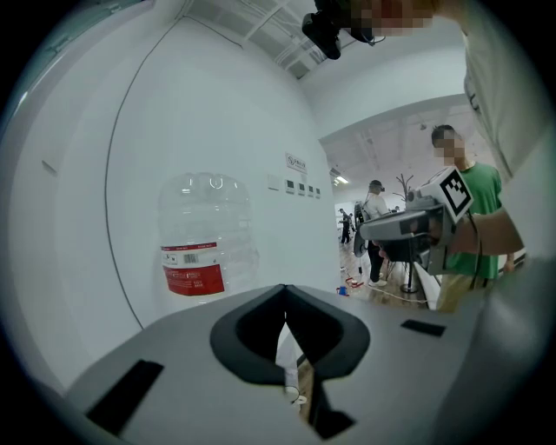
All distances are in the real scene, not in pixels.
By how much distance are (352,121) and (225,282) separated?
171.3 centimetres

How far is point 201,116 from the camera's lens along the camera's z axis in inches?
18.63

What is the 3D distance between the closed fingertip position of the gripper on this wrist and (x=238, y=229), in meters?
0.201

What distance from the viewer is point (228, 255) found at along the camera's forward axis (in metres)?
0.251

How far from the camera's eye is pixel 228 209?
263 millimetres

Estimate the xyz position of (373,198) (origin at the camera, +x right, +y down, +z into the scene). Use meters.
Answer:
(1.448, -0.358, 1.755)

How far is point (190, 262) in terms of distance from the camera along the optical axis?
0.212 metres

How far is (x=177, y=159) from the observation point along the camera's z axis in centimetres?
41.2

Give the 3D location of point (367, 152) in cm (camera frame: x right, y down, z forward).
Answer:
(301.6, -238.2, 370.0)

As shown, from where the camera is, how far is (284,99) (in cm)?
99.3

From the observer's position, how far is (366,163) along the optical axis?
14.389 ft

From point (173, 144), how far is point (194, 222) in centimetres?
44.2

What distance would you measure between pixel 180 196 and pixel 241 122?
0.673 meters

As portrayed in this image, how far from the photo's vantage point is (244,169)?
25.24 inches

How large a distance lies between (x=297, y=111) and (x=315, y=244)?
1.355 m

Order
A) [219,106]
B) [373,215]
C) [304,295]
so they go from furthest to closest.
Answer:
[373,215] > [219,106] > [304,295]

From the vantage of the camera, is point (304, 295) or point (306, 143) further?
point (306, 143)

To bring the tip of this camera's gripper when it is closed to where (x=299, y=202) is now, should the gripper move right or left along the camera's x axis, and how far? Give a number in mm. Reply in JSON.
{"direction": "right", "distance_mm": 140}

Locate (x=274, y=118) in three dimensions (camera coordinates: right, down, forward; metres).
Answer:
(-0.032, -0.797, 0.858)

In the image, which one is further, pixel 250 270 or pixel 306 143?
pixel 306 143

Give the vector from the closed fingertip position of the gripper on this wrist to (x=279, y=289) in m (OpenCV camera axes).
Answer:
(-0.008, 0.002, -0.011)

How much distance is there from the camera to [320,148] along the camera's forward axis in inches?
53.96

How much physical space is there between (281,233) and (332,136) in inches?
53.17

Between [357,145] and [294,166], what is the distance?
3.942 m

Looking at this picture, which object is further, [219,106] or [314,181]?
[314,181]

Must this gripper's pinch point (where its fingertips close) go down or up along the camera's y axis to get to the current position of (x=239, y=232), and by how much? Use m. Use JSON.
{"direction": "up", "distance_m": 0.030}

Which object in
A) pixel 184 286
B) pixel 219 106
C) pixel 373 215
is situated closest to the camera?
pixel 184 286
